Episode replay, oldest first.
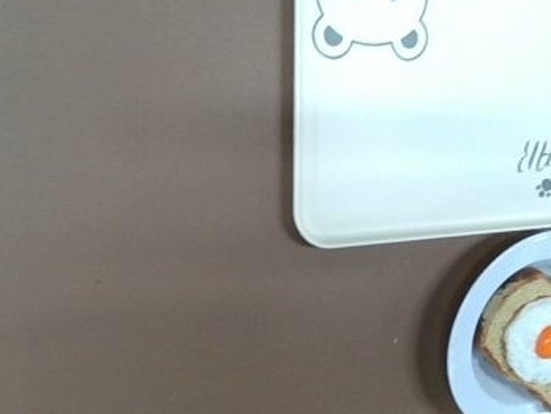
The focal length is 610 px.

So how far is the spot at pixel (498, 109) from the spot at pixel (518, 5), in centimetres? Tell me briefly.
I'd say 9.0 centimeters.
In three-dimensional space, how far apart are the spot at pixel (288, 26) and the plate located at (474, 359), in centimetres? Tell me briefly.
Just about 36.3 centimeters.
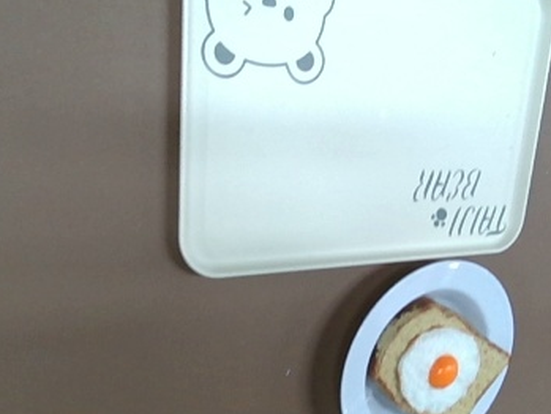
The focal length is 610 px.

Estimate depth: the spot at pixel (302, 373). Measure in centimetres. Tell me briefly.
Its depth is about 56.1 centimeters.
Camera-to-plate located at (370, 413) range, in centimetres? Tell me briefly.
Estimated at 57.3 centimeters.
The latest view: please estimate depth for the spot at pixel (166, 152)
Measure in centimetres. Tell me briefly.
About 46.7 centimeters.
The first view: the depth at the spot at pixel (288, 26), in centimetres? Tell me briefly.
Somewhere near 48.8 centimeters.
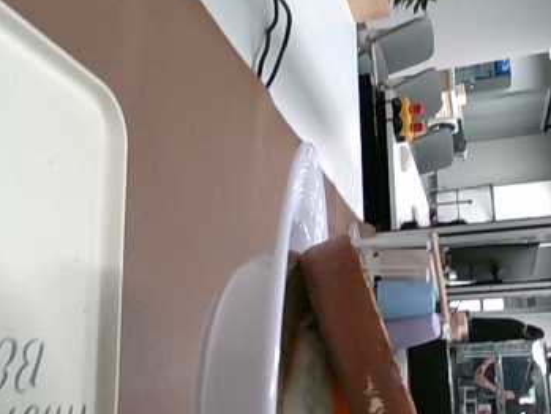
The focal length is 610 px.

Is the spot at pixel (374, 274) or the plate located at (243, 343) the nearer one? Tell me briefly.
Looks like the plate located at (243, 343).
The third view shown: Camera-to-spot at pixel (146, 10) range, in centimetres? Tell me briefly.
53.9 centimeters from the camera.
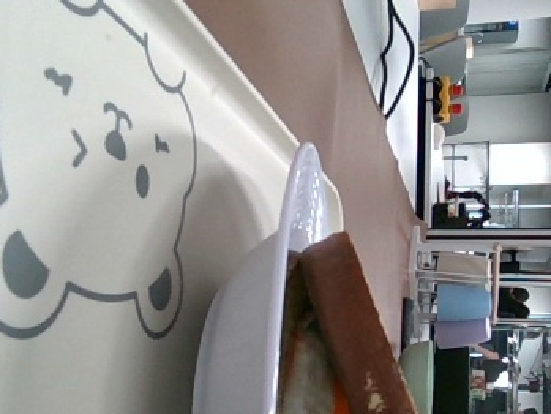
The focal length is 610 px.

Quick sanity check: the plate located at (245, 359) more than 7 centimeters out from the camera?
Yes.
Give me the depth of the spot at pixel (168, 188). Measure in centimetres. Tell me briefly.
Roughly 22.3 centimeters from the viewpoint.
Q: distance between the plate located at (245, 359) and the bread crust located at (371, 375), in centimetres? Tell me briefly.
Straight line: 3.7 centimeters.
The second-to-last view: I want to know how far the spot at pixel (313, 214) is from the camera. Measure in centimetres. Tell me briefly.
I'd say 22.6 centimeters.
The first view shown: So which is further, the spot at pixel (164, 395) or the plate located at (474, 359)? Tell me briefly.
The plate located at (474, 359), by depth.
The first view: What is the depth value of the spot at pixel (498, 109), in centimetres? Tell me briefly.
55.9 centimeters.
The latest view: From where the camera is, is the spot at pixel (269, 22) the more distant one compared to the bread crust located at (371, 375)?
Yes.
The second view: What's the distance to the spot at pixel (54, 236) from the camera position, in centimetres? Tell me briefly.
Estimated at 44.2 centimeters.
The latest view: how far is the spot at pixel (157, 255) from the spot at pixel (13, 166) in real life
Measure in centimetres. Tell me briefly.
Approximately 7.3 centimeters.
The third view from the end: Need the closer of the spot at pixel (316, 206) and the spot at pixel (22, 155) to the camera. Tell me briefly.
The spot at pixel (22, 155).
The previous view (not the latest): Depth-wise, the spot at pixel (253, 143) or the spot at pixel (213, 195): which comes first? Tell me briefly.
The spot at pixel (213, 195) is nearer.
